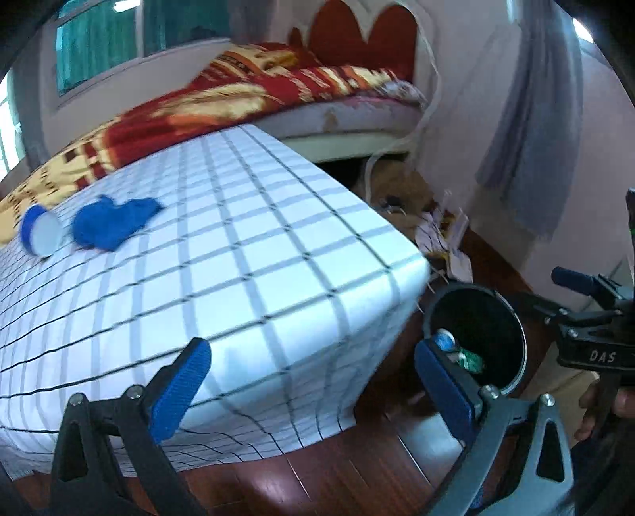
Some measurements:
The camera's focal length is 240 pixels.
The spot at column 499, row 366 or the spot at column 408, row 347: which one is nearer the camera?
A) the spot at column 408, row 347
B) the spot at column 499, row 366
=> B)
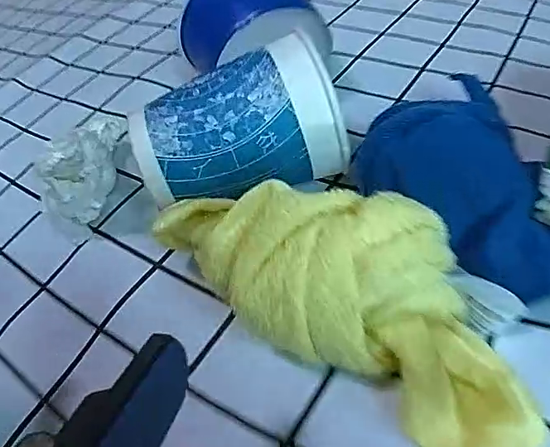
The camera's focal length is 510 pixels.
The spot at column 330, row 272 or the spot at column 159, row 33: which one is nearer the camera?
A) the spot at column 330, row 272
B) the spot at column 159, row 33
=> A)
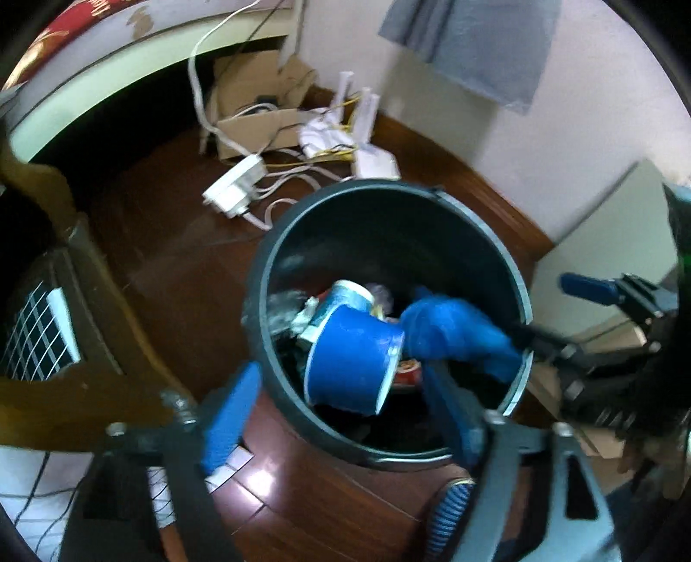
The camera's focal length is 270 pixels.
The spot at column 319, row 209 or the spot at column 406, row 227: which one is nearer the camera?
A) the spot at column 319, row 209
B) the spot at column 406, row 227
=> A)
